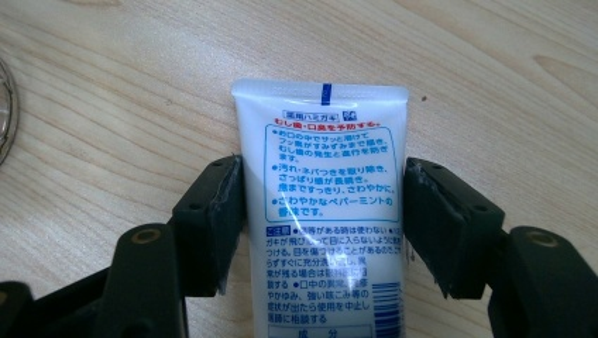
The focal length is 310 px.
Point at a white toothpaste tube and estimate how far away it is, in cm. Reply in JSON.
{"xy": [325, 211], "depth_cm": 8.5}
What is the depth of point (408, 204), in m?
0.090
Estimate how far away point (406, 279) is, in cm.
11.0
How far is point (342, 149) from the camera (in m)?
0.097
